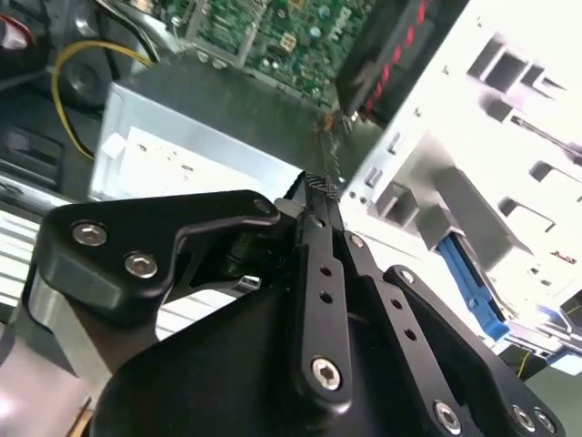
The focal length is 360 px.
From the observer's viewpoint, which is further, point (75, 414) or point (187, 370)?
point (75, 414)

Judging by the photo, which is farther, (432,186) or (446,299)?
(446,299)

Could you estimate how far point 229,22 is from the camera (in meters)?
0.294

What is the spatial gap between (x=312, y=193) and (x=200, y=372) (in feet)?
0.321

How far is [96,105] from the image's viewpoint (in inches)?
13.57

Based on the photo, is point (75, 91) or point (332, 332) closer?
point (332, 332)

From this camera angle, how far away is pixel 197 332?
70 millimetres

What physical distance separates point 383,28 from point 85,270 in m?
0.198

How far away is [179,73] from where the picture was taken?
0.811ft

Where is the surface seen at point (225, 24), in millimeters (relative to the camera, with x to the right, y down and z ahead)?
(-53, -159, 295)

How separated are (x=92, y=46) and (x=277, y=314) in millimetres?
337

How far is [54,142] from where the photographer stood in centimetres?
21.8

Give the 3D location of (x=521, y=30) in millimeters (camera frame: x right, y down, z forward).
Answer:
(200, -160, 307)

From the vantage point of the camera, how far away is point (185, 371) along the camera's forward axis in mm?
61

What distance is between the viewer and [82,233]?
7.2 cm

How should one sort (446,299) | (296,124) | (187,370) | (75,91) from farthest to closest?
(446,299)
(75,91)
(296,124)
(187,370)

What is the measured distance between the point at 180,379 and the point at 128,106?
176 mm

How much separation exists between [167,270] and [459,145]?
35.5 centimetres

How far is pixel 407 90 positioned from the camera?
0.177 metres

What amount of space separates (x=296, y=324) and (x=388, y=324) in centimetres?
2.6

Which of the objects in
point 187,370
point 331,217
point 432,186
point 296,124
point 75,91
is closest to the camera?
point 187,370

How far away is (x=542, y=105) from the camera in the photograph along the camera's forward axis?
0.333 meters

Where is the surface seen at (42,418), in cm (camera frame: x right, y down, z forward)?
(-25.9, 21.1, 37.4)
